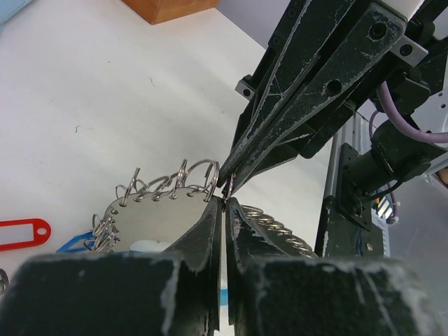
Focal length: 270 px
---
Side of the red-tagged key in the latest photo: left.
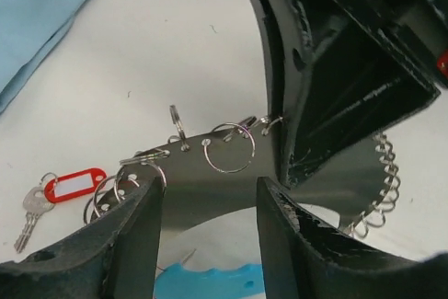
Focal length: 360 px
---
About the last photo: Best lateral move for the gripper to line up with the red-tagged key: left.
